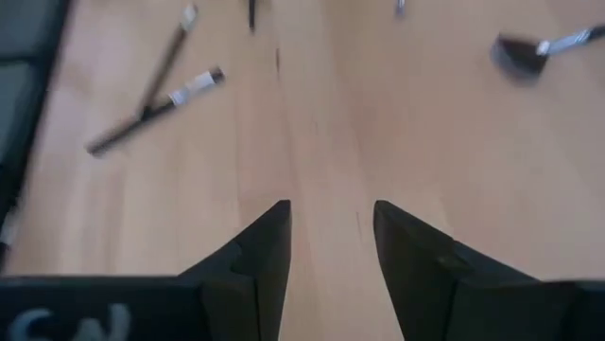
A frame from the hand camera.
crossed brushes in frame = yes
Own-frame vertical end effector shift toward the tufted brush at (529, 52) = up
